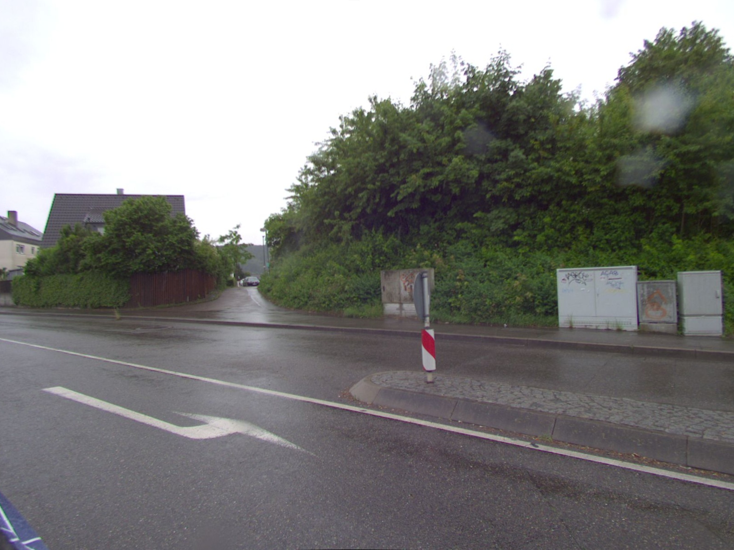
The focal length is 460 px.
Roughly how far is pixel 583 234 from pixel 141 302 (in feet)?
65.2

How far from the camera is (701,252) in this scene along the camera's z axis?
527 inches

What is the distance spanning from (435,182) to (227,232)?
34.9m

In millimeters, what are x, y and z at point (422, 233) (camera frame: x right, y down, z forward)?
(2018, -1478, 16739)

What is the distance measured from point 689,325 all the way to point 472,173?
748 cm

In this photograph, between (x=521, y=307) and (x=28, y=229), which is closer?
(x=521, y=307)

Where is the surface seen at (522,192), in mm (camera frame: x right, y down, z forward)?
(5113, -2642, 15128)

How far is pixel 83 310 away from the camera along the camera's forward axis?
2369 cm

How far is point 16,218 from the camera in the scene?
208ft

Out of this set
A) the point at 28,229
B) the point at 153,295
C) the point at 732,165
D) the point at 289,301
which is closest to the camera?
the point at 732,165

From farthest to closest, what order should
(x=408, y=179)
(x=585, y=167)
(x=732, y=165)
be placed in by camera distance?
(x=408, y=179) > (x=585, y=167) > (x=732, y=165)

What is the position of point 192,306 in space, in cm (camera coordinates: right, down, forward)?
(-890, 155, 2312)

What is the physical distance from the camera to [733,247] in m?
12.7

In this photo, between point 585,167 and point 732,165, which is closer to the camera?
point 732,165

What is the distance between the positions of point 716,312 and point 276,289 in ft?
52.9

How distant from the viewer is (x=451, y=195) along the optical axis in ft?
54.7

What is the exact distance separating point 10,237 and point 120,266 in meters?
46.2

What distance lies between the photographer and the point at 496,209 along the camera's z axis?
646 inches

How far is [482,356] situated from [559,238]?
5.08 meters

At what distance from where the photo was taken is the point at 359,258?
1768cm

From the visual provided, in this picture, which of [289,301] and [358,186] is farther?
[289,301]

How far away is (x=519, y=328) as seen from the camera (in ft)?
42.1

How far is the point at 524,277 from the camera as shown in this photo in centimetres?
1289
